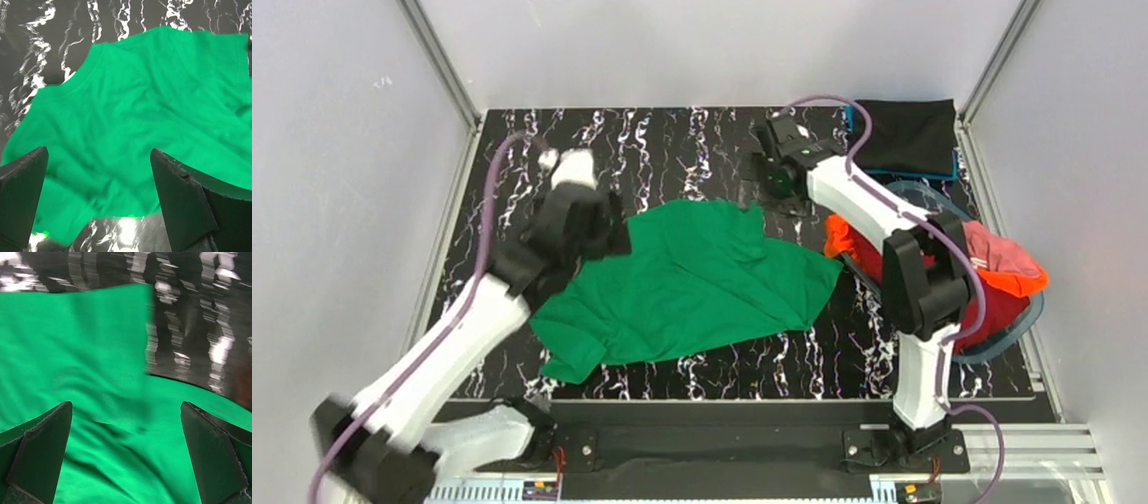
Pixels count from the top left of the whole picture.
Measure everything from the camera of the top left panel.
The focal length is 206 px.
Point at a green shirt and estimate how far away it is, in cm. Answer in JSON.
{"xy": [143, 105], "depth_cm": 37.3}
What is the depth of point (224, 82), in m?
0.391
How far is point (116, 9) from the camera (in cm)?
40.8
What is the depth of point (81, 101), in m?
0.371
